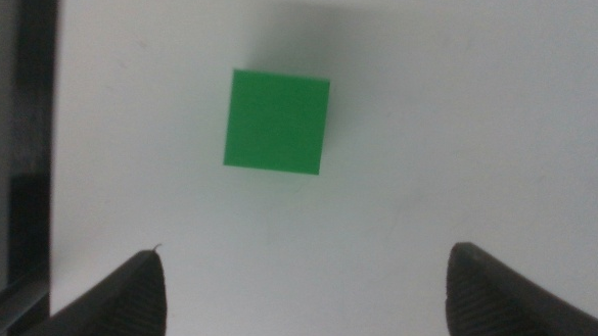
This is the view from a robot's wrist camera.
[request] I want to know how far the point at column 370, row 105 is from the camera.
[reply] Around 28.1 centimetres.
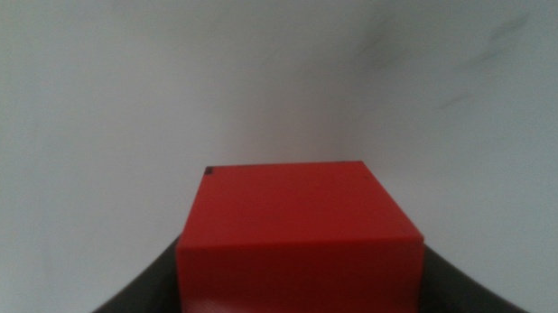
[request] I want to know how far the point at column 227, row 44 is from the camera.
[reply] Around 15.7 centimetres.
